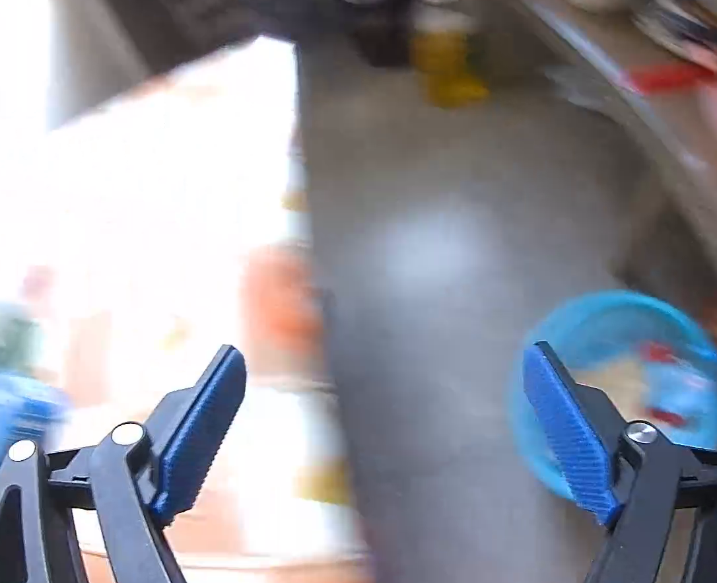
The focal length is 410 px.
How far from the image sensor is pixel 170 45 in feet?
3.645

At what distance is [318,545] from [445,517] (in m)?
0.442

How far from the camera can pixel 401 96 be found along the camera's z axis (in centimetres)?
100.6

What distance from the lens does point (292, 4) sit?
1121 mm

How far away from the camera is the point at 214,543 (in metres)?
0.177

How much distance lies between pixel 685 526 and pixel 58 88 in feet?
4.819

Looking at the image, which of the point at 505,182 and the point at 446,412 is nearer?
the point at 446,412

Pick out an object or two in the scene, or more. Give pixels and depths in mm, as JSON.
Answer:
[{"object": "blue basket", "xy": [627, 319], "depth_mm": 409}]

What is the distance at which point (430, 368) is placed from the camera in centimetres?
65.6

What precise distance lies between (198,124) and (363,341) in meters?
0.459

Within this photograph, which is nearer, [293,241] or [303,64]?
[293,241]

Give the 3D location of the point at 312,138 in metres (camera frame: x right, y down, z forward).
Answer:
(-0.125, -0.398, 1.023)

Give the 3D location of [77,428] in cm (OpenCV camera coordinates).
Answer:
(-20.6, 10.5, 23.8)

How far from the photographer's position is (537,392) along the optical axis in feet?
0.326

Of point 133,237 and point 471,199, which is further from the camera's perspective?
point 471,199

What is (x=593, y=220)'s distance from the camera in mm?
675

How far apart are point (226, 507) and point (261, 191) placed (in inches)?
8.64

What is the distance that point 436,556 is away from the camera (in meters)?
0.511
